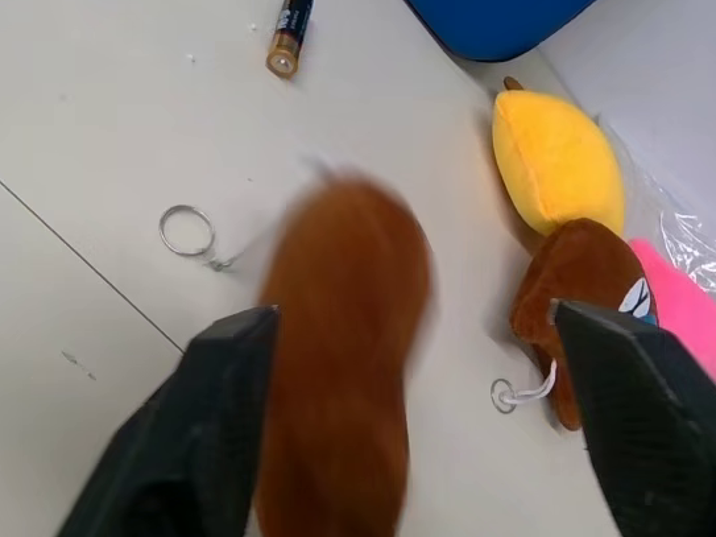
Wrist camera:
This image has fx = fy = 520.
Pick the farther one: pixel 710,218 or pixel 100,257.
Pixel 710,218.
closest to cam between pixel 15,446 and pixel 194,275?
Pixel 15,446.
Which is at a greater distance from the camera, pixel 497,428 or pixel 359,0?
Pixel 359,0.
Work out how far pixel 557,178 is from the camera's viewpoint.
Approx. 11.6 inches.
Could you tell me how far apart pixel 15,446 and pixel 710,218 really are?
Approx. 20.9 inches.
Distance between pixel 194,275 and pixel 497,428 please
Approx. 6.3 inches.
How far do you reckon pixel 100,257 is from pixel 557,178?
Approx. 9.5 inches.
